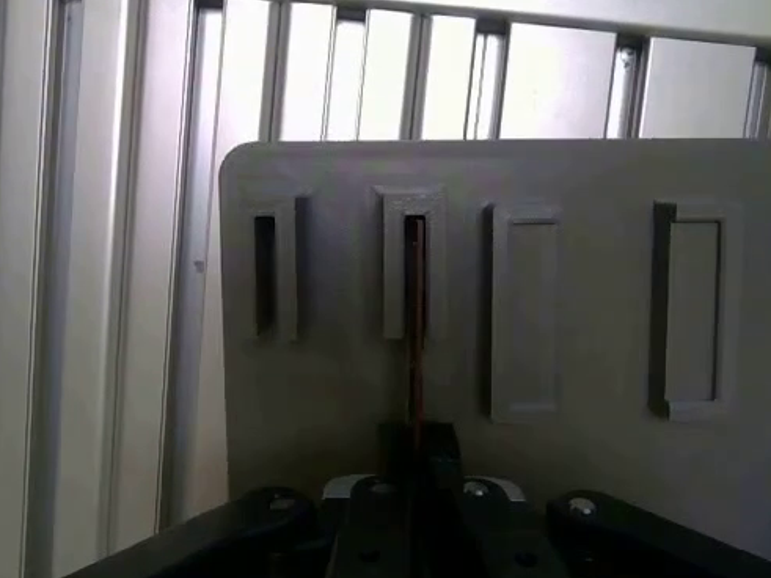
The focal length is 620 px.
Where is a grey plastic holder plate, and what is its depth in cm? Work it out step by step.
Location: (622, 349)
Edge pixels: (543, 142), (543, 501)
Size in pixels = 501 − 142 = 359 px
Physical size ≈ 10.0 cm
Depth = focal length × physical size / size in pixels = 620 × 10.0 / 359 = 17.3 cm
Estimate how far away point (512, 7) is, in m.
0.171
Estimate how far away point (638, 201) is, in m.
0.166
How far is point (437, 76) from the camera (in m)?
0.173
